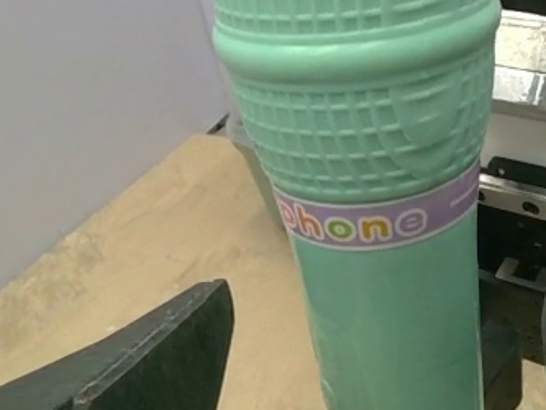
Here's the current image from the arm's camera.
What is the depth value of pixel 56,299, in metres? 0.686 metres.
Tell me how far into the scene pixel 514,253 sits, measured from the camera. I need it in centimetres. 25.1 centimetres.
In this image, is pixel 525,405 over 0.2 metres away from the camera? Yes.
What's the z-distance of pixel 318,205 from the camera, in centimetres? 11.2 centimetres.
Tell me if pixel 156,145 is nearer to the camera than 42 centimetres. No.
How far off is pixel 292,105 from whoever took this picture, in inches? 4.0 inches.
